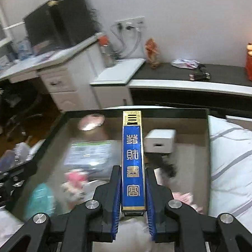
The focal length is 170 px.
Q: Judge whether the point at [71, 65] lies more than 91 inches away from the camera. Return a boolean.
A: false
Q: Let me know the depth of the slim blue box near [131, 161].
A: approx. 4.5 inches
Q: Depth comparison between the point at [118, 42] and the point at [143, 211]: which is farther?
A: the point at [118, 42]
Q: Find the distance between the slim blue box near [131, 161] and the point at [143, 211].
A: approx. 1.4 inches
Q: Who's farther from the camera here, the point at [29, 61] or the point at [25, 75]?
A: the point at [29, 61]
Q: What distance separates the point at [71, 65] from the point at [85, 91]?
A: approx. 8.8 inches
